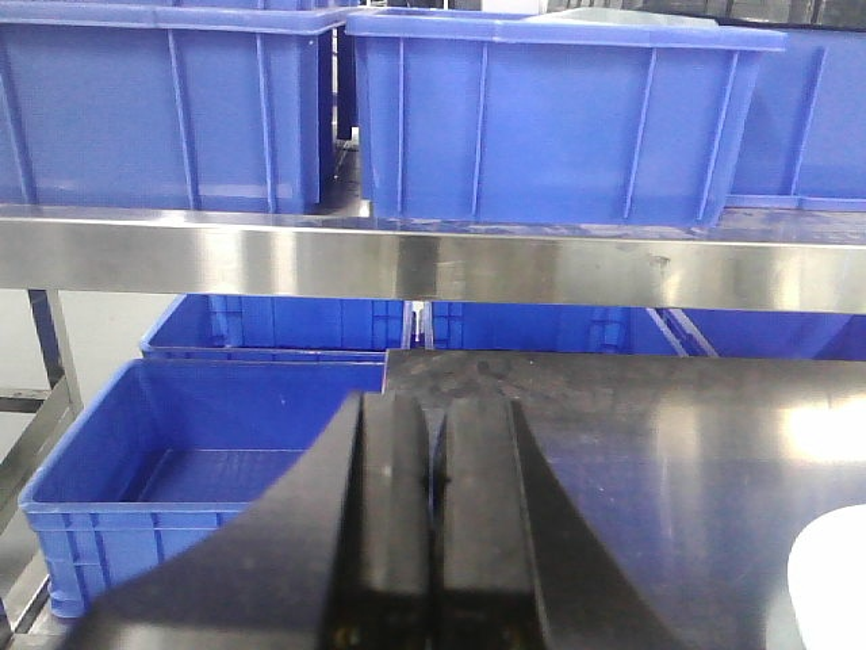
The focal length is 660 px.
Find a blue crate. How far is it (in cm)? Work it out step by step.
Location: (566, 122)
Edge pixels: (359, 111), (741, 128)
Size in pixels = √((741 - 359)² + (128 - 111)²) = 382 px
Real size ≈ 32.2 cm
Distance from the camera = focal length · real size / size in pixels = 660 · 32.2 / 382 = 55.6 cm
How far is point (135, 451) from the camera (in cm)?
97.9
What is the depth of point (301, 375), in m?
1.014
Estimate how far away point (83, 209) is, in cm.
55.0
